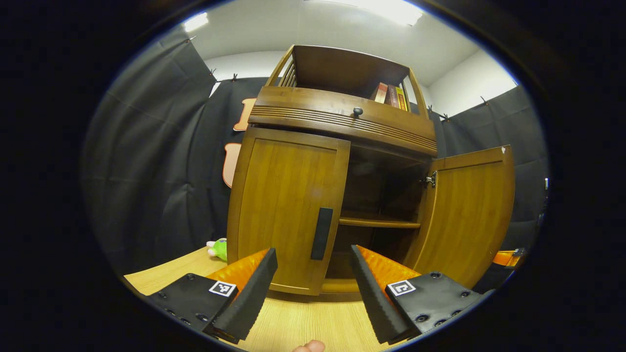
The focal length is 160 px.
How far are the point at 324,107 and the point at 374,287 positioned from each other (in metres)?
0.44

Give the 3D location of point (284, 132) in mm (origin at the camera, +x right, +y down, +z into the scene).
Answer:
(-71, -138, 390)

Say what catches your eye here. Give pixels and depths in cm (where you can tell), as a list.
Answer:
- small round knob (358, 111): 37.1 cm
- small green plush toy (216, 248): 54.5 cm
- double-door shoe cabinet (337, 161): 39.1 cm
- wooden worktop (303, 324)

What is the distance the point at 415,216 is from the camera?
425 mm

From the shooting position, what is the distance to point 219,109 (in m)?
0.94

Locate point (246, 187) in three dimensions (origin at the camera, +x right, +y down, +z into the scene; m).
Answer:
(-0.167, 0.028, 0.375)

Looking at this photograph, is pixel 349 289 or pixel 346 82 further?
pixel 346 82

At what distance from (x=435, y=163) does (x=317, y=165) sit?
0.36m

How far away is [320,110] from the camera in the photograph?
391 millimetres

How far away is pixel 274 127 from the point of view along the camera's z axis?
1.297 ft

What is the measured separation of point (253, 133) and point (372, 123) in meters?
0.33

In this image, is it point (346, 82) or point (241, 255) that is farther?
point (346, 82)

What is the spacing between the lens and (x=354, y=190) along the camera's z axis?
0.75 metres

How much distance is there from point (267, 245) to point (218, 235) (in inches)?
32.96

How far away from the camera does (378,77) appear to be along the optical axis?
2.085ft

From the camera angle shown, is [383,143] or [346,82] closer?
[383,143]

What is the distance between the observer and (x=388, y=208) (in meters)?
0.65

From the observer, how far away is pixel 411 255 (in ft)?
1.23
